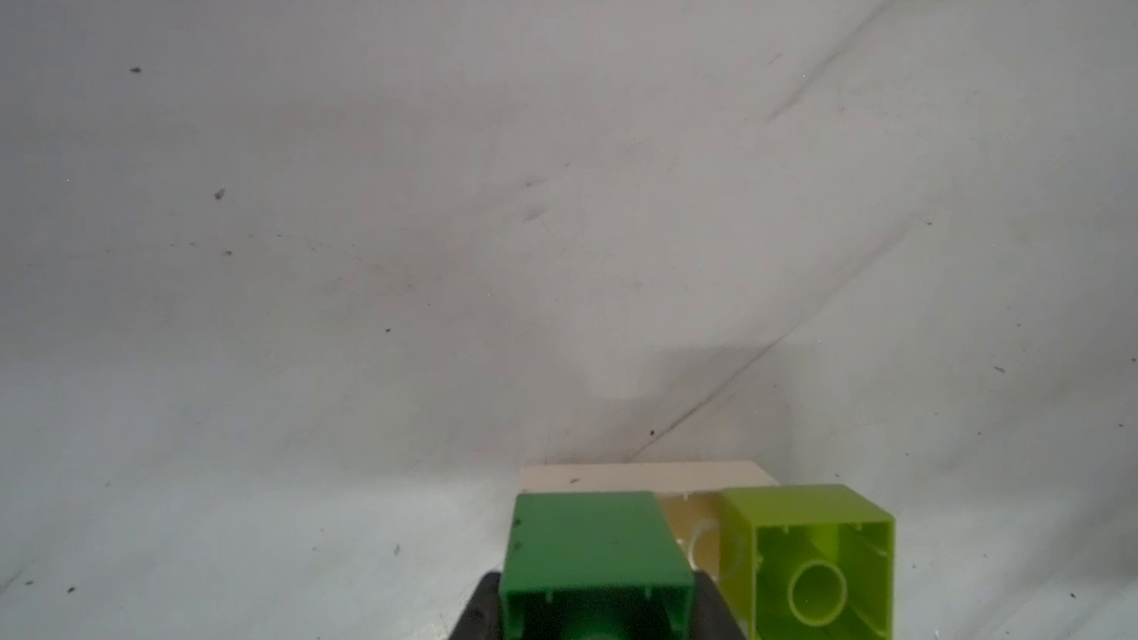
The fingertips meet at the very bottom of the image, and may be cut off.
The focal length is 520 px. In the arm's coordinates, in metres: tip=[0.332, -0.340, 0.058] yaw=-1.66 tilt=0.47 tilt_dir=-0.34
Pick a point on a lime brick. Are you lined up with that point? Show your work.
Lime brick: pixel (813, 580)
Going straight down, the gripper lands at: (600, 604)
Error right in the image ~ 0.047 m
Error up in the image ~ -0.004 m
Image right, in the arm's axes = (cos(yaw), sin(yaw)) = (cos(-1.66), sin(-1.66)) = (-0.089, -0.996)
Image up, in the arm's axes = (-sin(yaw), cos(yaw)) = (0.996, -0.089)
Move = error right * image right + error up * image up = 0.047 * (-0.089, -0.996) + (-0.004) * (0.996, -0.089) = (-0.008, -0.046) m
Goal = tip + move = (0.332, -0.340) + (-0.008, -0.046) = (0.324, -0.386) m
Length of the move = sqrt((-0.008)**2 + (-0.046)**2) = 0.047 m
Lined up (within 0.02 m)? 0.047 >= 0.02, so no
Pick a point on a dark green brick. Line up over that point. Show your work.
Dark green brick: pixel (586, 540)
Going straight down, the gripper lands at: (600, 604)
Error right in the image ~ -0.003 m
Error up in the image ~ 0.011 m
Image right, in the arm's axes = (cos(yaw), sin(yaw)) = (cos(-1.66), sin(-1.66)) = (-0.089, -0.996)
Image up, in the arm's axes = (-sin(yaw), cos(yaw)) = (0.996, -0.089)
Move = error right * image right + error up * image up = -0.003 * (-0.089, -0.996) + 0.011 * (0.996, -0.089) = (0.011, 0.002) m
Goal = tip + move = (0.332, -0.340) + (0.011, 0.002) = (0.343, -0.338) m
Length of the move = sqrt(0.011**2 + 0.002**2) = 0.011 m
Lined up before moving (within 0.02 m)? 0.011 < 0.02, so yes
